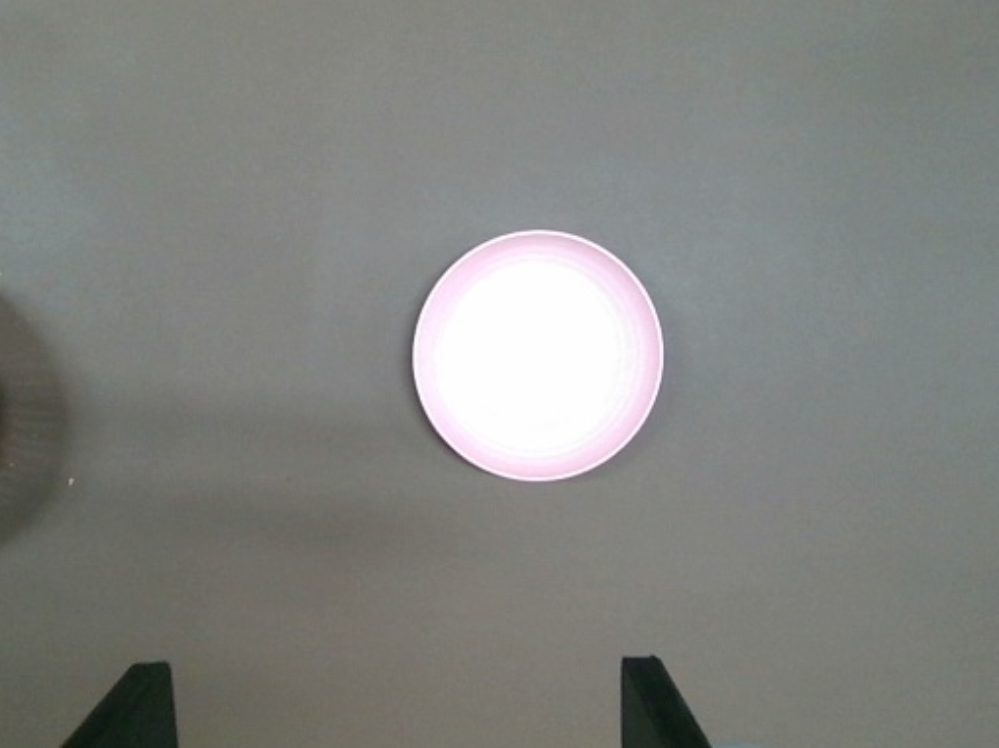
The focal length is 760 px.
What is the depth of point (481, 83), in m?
0.605
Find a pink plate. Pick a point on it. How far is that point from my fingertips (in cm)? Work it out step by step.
Where the fingertips would meet: at (398, 672), depth ≈ 16.4 cm
Pink plate: at (536, 342), depth ≈ 61.2 cm
Ahead = object depth - fingertip depth = 61.2 - 16.4 = 44.8 cm
Right of the fingertips ≈ 8.2 cm
Down from the fingertips ≈ -10.2 cm
Straight-line distance = sqrt(ahead^2 + right^2 + down^2) = sqrt(44.8^2 + 8.2^2 + (-10.2)^2) = 46.7 cm
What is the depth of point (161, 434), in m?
0.627
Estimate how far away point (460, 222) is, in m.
0.613
